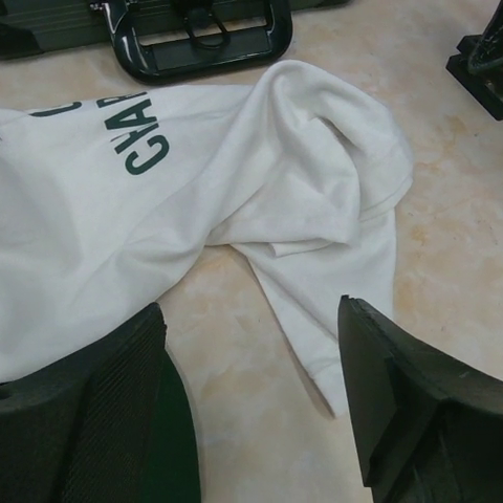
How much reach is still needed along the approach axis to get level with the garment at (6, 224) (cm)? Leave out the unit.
6.6
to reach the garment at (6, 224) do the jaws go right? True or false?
False.
